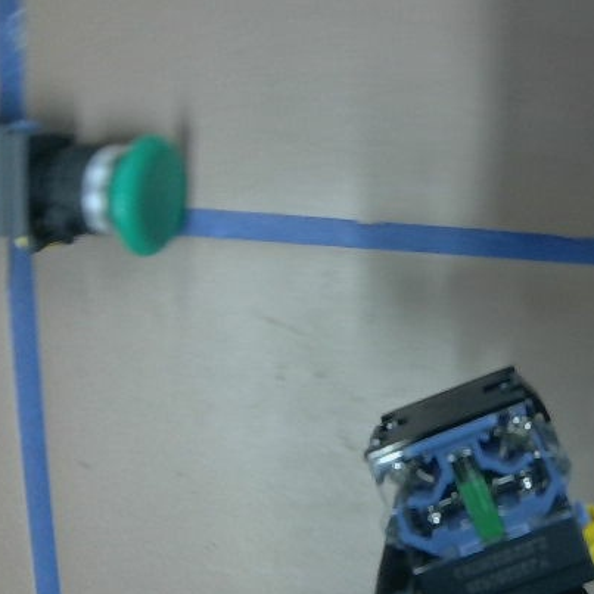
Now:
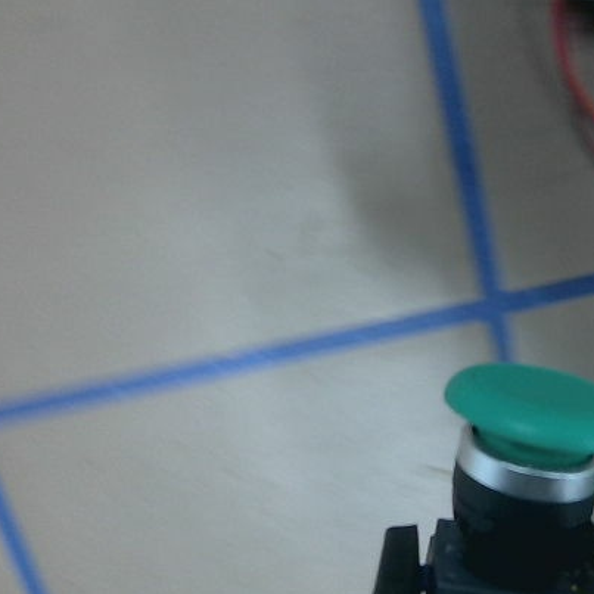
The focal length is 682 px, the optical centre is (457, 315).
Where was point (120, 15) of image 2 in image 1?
out of view
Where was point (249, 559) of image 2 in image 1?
hidden
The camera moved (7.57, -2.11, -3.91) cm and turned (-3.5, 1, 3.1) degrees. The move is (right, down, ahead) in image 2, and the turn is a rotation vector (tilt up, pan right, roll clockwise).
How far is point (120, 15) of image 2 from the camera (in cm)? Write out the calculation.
Match in image 1: out of view, so can't triangulate
Estimated depth ≈ 26.9 cm
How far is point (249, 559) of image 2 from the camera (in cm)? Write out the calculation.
Match in image 1: hidden, so can't triangulate
Estimated depth ≈ 35.1 cm
